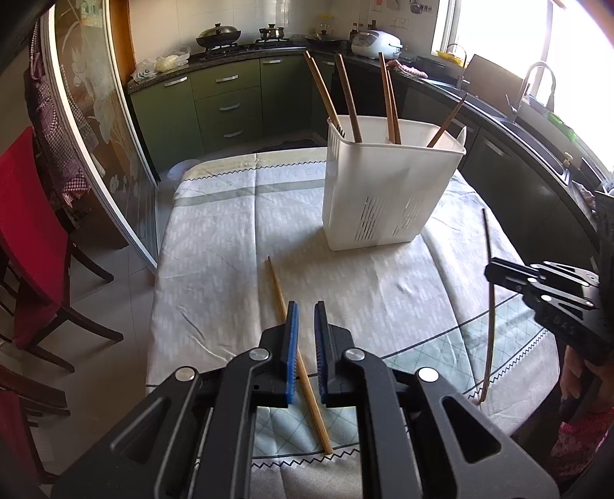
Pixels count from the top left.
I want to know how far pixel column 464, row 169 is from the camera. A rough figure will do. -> roughly 30 in
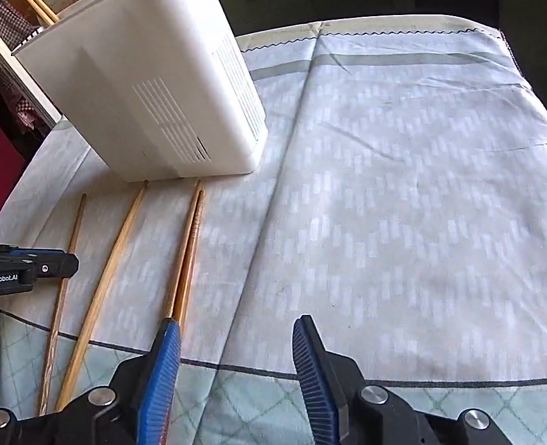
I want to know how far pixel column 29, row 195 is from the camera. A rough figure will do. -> roughly 14 in
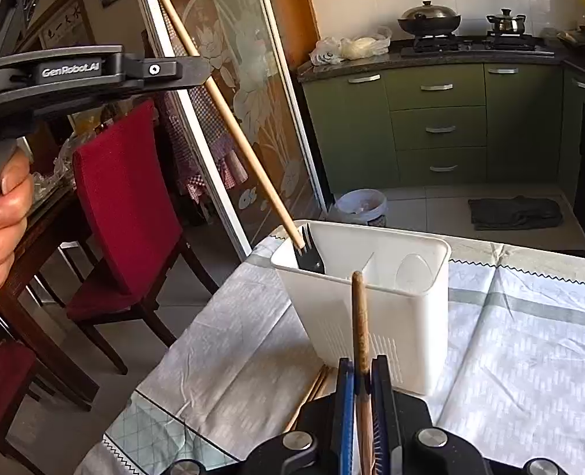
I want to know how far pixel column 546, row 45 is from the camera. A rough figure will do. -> roughly 54 in
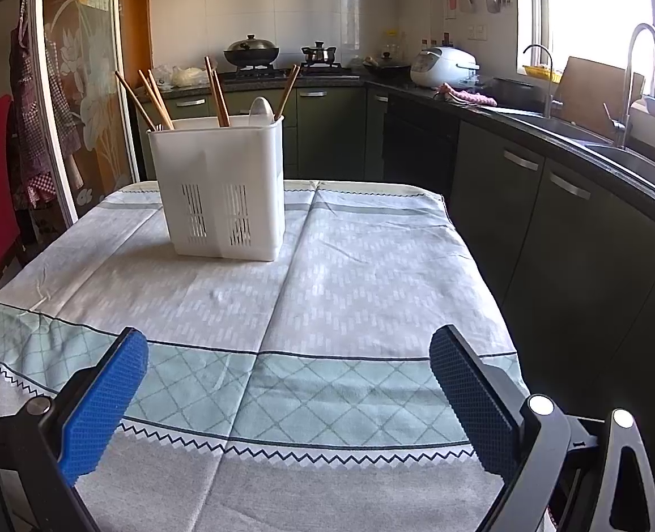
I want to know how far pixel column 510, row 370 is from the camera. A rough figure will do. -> roughly 11 in
